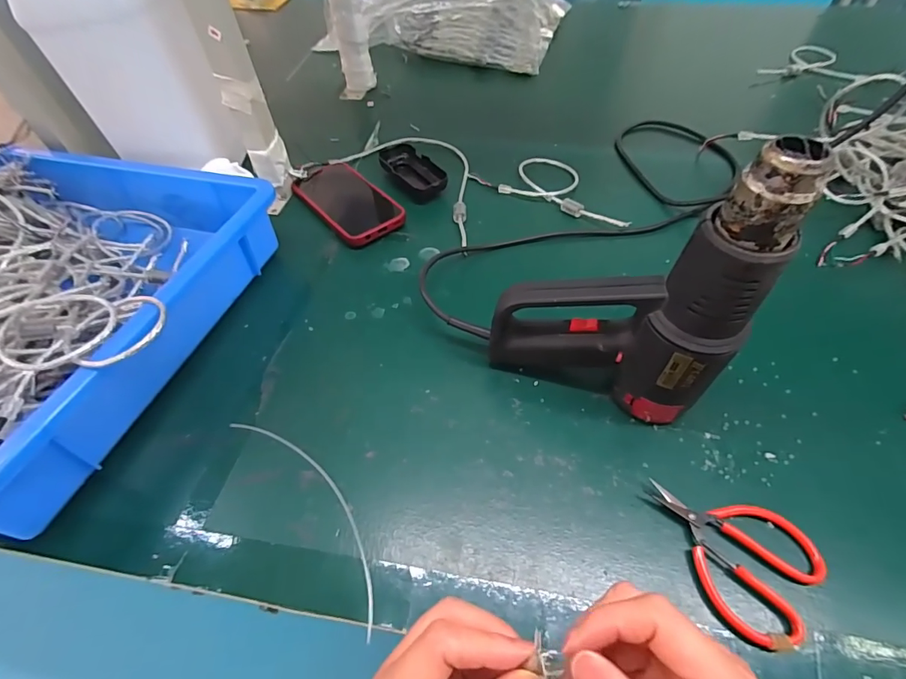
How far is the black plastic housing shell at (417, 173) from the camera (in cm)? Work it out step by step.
Edge pixels: (384, 149), (437, 196)
True size ≈ 9.6 cm
Size in the image = √((437 - 384)² + (196 - 149)²) = 71 px
Focal length ≈ 440 px
Distance = focal length · true size / size in the image = 440 · 9.6 / 71 = 59.5 cm
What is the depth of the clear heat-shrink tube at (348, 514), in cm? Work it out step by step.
Edge pixels: (231, 422), (370, 642)
True size ≈ 20.0 cm
Size in the image = √((370 - 231)² + (642 - 422)²) = 260 px
Distance = focal length · true size / size in the image = 440 · 20.0 / 260 = 33.8 cm
